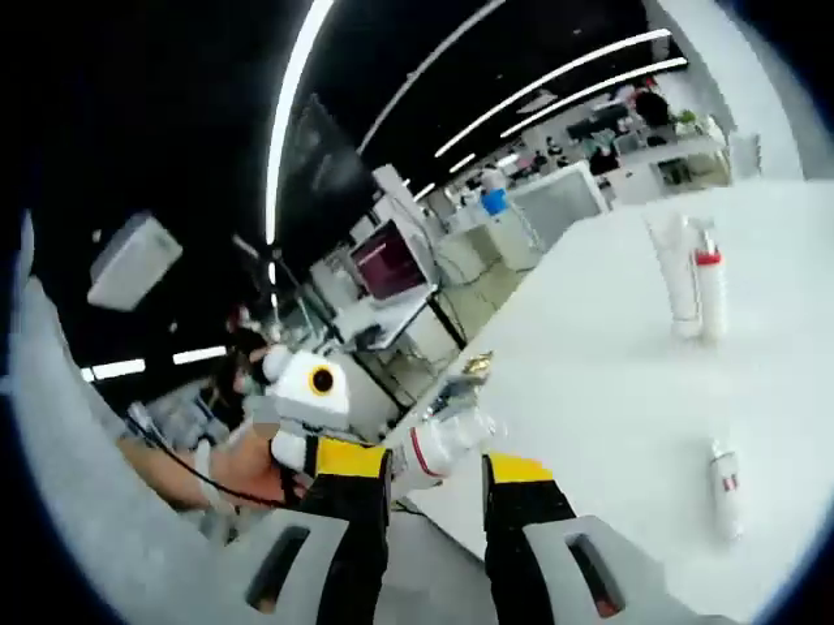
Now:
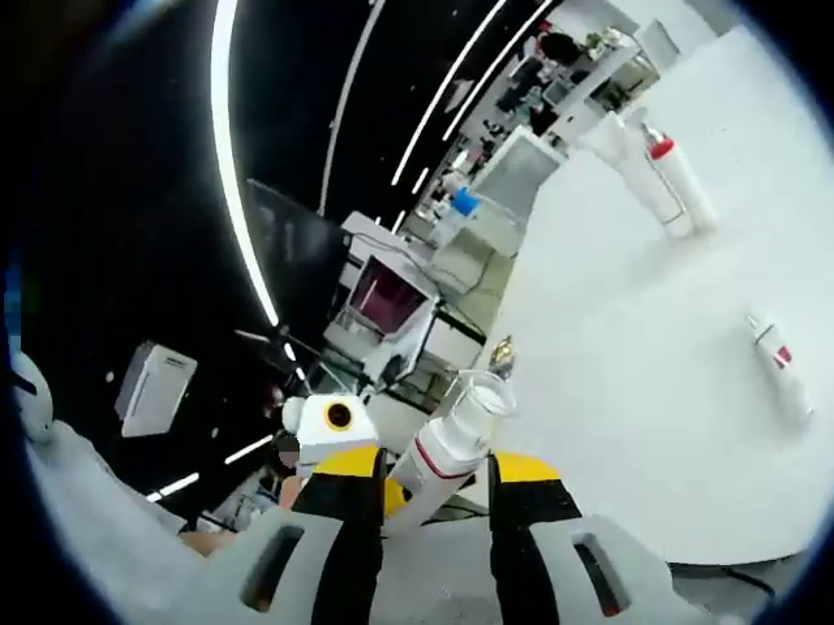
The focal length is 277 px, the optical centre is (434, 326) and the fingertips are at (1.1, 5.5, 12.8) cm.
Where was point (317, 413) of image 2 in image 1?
[303, 372]
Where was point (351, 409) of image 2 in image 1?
[334, 377]
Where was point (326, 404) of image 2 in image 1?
[314, 366]
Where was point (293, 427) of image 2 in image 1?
[274, 375]
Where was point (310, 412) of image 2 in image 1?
[297, 369]
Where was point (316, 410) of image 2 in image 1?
[302, 369]
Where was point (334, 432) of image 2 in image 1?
[314, 396]
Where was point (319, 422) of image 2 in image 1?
[303, 382]
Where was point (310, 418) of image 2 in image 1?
[295, 375]
